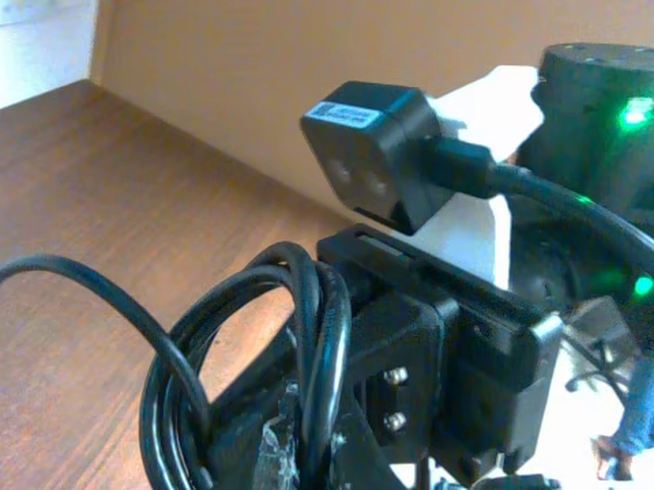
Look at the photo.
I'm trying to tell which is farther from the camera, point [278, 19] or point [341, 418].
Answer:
point [278, 19]
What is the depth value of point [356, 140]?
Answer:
0.129 meters
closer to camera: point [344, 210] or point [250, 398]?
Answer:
point [250, 398]
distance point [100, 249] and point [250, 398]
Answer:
0.493 meters
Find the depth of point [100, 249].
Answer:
0.555 meters
